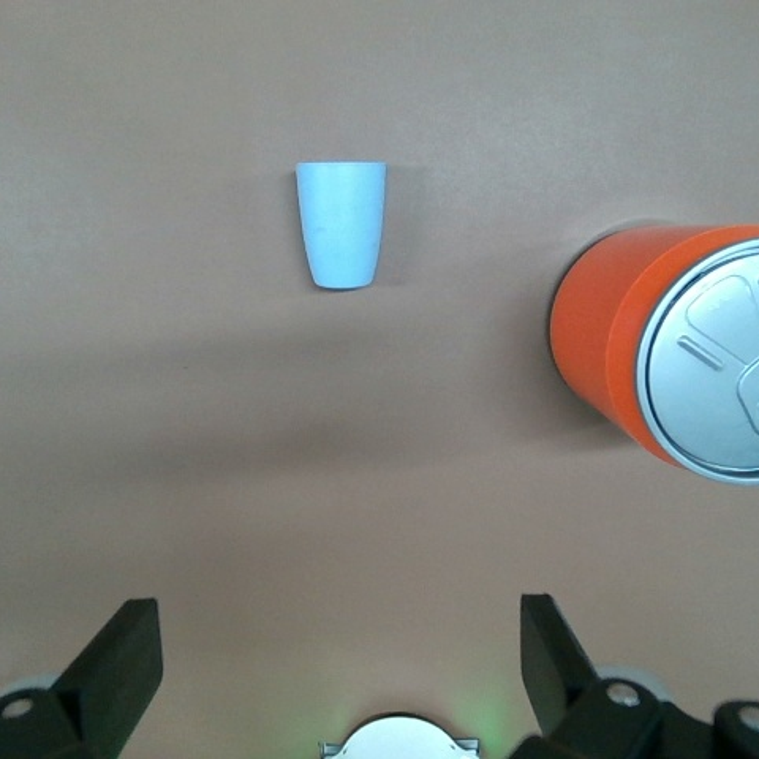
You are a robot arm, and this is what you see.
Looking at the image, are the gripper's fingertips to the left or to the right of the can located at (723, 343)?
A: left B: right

A: left

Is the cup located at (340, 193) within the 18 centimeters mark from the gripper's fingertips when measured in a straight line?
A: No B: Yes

A: No

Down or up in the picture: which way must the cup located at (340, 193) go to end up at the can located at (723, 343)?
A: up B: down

B: down

